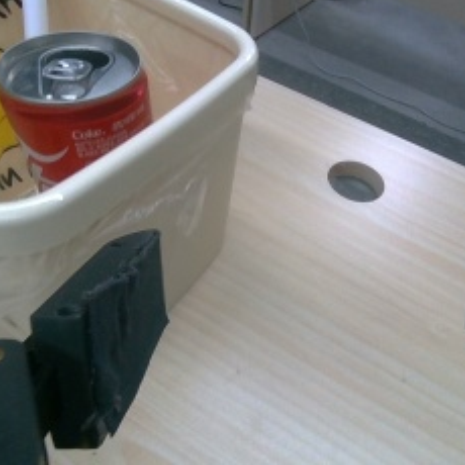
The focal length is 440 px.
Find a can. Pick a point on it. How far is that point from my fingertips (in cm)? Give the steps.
Where the fingertips would meet: pixel (311, 247), depth ~ 11.2 cm
Can: pixel (77, 106), depth ~ 16.0 cm
Forward = object depth - fingertip depth = 16.0 - 11.2 = 4.8 cm
Right of the fingertips ~ -8.1 cm
Down from the fingertips ~ -4.9 cm
Total distance = sqrt(forward**2 + right**2 + down**2) = sqrt(4.8**2 + (-8.1)**2 + (-4.9)**2) = 10.6 cm
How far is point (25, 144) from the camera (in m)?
0.174
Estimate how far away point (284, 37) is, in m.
1.825
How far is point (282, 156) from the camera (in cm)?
38.7
